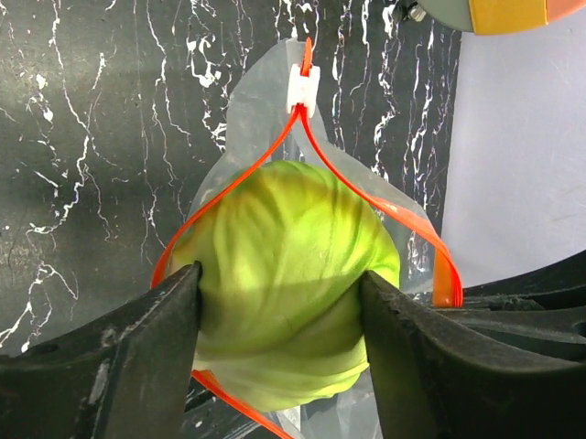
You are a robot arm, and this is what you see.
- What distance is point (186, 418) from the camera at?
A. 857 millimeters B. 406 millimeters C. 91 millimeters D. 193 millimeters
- B. 406 millimeters
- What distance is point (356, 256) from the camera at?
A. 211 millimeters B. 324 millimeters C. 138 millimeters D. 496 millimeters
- C. 138 millimeters
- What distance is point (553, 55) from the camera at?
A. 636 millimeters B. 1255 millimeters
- A. 636 millimeters
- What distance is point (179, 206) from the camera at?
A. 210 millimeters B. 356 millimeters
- B. 356 millimeters
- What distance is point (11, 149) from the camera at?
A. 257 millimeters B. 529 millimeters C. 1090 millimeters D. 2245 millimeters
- A. 257 millimeters
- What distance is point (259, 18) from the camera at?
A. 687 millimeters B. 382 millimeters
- B. 382 millimeters
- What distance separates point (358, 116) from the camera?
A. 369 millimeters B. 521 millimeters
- B. 521 millimeters
